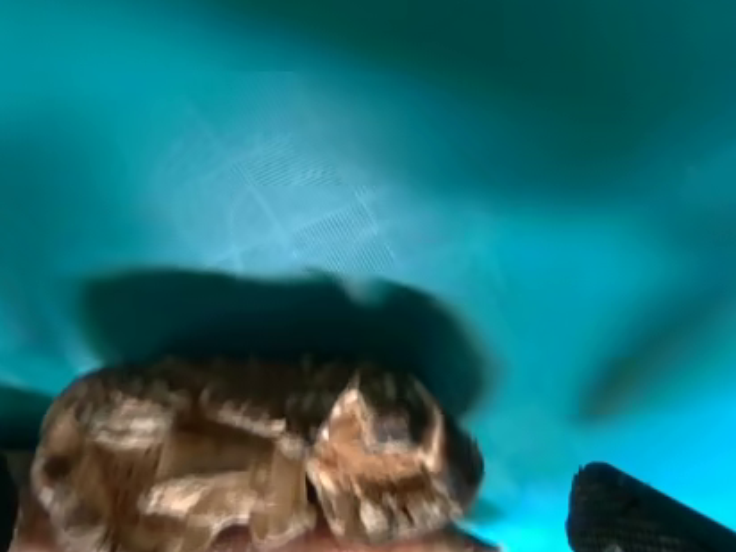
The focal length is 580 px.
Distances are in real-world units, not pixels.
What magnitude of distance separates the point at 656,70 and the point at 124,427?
86 millimetres

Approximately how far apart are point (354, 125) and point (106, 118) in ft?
0.108

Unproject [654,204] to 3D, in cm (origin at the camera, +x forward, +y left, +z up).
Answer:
(8.2, -3.7, 0.9)

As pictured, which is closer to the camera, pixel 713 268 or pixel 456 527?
pixel 713 268

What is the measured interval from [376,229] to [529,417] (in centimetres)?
4.9

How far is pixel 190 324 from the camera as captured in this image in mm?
96

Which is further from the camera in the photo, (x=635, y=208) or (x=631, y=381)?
(x=631, y=381)

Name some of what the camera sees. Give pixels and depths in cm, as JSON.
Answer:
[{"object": "teal tray", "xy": [436, 172], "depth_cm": 7.9}, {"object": "chunk", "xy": [258, 467], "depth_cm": 8.9}]

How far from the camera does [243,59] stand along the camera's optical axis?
0.069m

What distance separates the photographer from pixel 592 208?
0.269ft

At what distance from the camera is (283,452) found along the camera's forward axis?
9.0cm

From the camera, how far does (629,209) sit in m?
0.082

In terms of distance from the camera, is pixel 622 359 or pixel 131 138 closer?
pixel 131 138

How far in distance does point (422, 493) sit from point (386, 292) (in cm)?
3.4

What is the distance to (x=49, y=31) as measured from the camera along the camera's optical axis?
0.218 feet

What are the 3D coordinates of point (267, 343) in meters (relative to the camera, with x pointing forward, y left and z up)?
(0.098, 0.018, -0.012)

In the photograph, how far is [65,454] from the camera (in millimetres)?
87

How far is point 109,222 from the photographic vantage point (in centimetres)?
8.3
